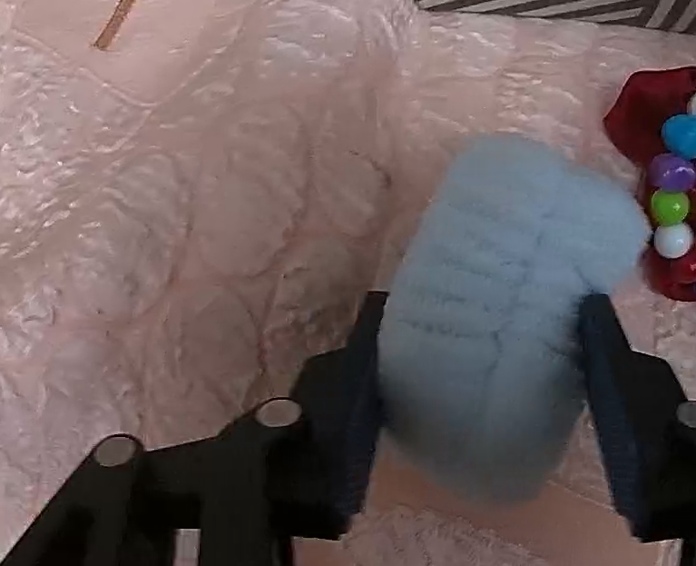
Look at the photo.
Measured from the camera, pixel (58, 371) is 5.0in away.
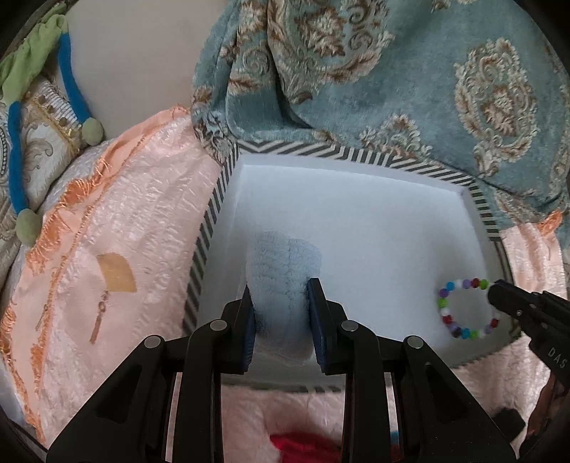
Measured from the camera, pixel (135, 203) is 8.7in away.
